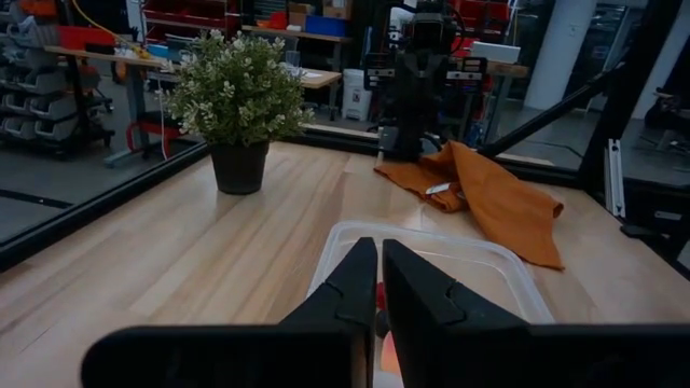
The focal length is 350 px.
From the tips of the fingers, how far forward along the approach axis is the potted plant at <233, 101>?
~33.1 cm.
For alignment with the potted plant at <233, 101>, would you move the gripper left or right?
Left.
